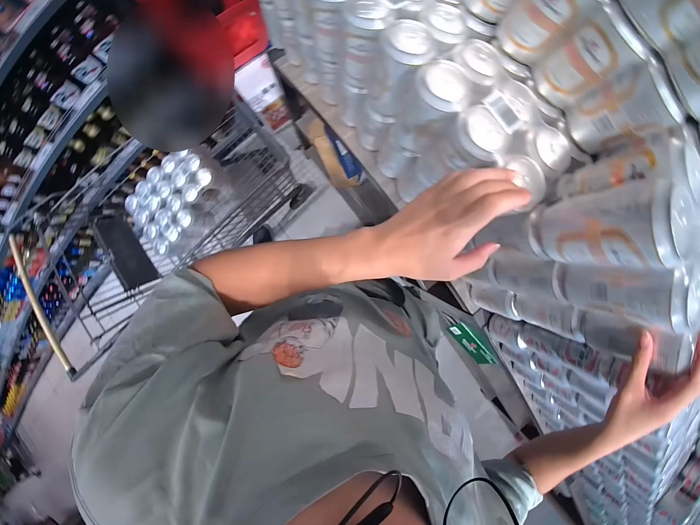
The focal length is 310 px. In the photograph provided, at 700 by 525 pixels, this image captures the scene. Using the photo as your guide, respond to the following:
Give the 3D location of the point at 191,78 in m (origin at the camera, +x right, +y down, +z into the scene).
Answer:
(-0.603, -0.710, 0.897)

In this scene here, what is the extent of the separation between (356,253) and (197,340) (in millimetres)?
169

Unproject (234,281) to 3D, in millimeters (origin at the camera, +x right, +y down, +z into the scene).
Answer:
(-125, 21, 313)

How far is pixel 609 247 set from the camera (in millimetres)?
174

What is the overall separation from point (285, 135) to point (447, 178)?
1.237 meters

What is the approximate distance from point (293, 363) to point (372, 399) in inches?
2.81

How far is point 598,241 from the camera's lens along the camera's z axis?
0.608ft

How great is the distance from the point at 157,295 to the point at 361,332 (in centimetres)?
21.7

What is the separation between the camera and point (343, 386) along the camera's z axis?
22.5cm

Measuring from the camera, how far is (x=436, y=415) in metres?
0.260

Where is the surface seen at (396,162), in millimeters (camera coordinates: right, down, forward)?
(82, -175, 511)

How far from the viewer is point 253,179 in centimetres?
104.4

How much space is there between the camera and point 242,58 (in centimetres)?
102.3

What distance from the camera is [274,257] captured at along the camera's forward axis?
12.00 inches

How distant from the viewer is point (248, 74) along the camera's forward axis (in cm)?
100.6

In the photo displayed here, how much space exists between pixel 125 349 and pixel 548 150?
0.459 metres

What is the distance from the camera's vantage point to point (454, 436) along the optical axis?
0.252 m

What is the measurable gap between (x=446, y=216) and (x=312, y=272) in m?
0.143
